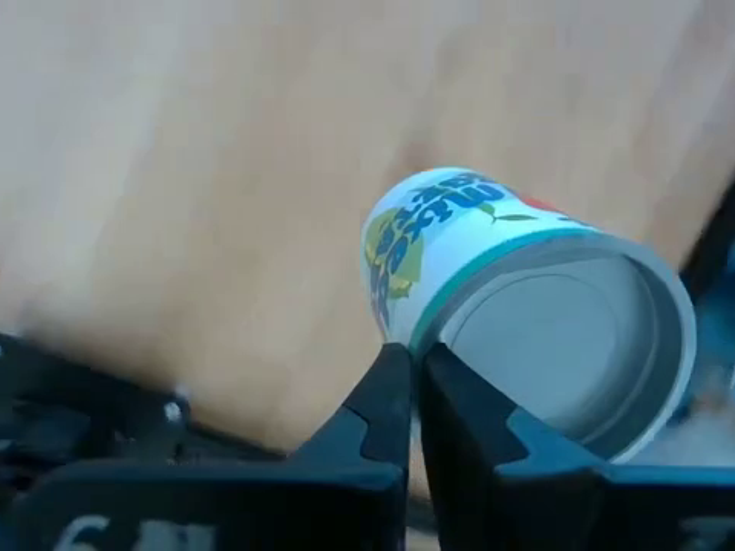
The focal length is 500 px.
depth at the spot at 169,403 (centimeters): 31
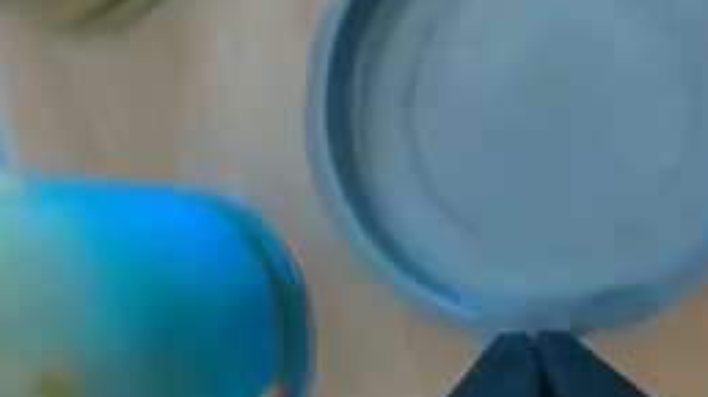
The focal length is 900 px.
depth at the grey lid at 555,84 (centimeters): 12
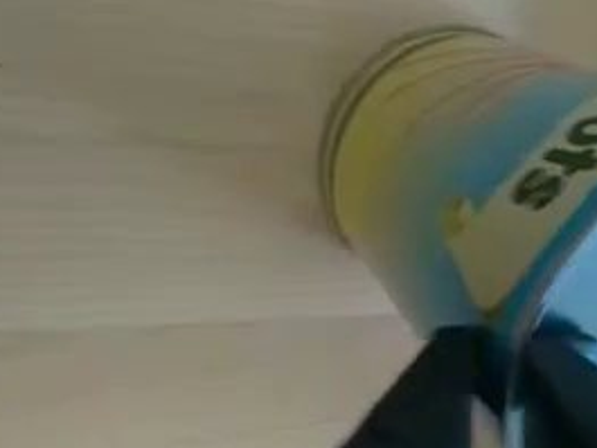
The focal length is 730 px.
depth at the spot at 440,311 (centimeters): 11
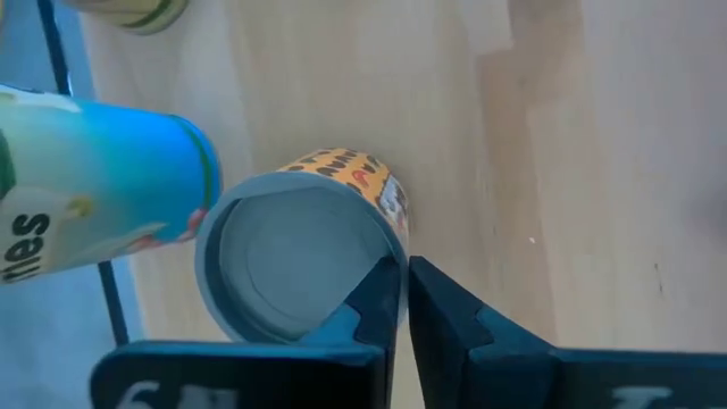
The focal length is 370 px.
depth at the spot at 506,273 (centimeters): 30
